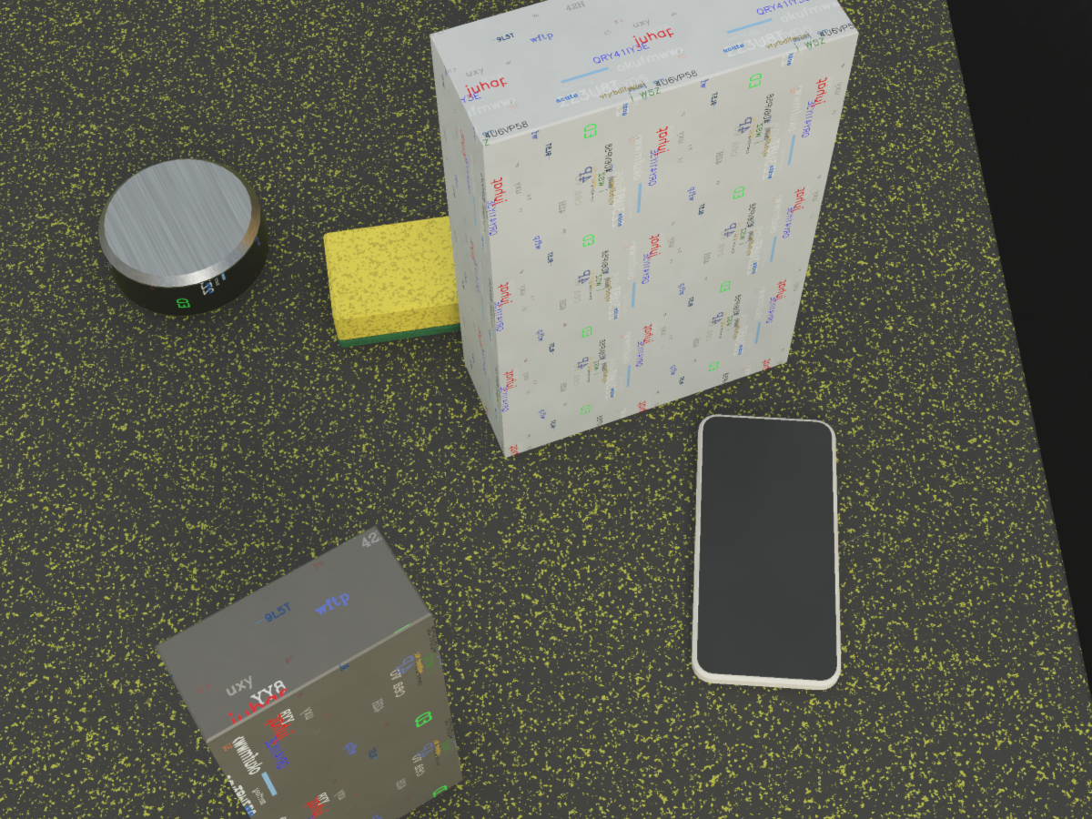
Estimate how far from the lens the can near (x=184, y=237) is. [mm] Tell me briefly.
It's 823 millimeters away.

How much distance separates the camera from the sponge near (x=392, y=281) (mm)? Tell me briefly.
I'd estimate 815 millimeters.

Is the camera more than 700 millimeters away from the box near (x=323, y=690)? (Y/N)
N.

Assess if point (x=734, y=371) is at a larger distance from the camera than point (x=519, y=327). (Y/N)
Y.

Estimate the distance from the camera to point (x=145, y=619). [mm] Tell me briefly.
Point (x=145, y=619) sits about 751 millimeters away.

Camera-to-point (x=1086, y=52) range (mm)? Tell me briefly.
That's 1236 millimeters.

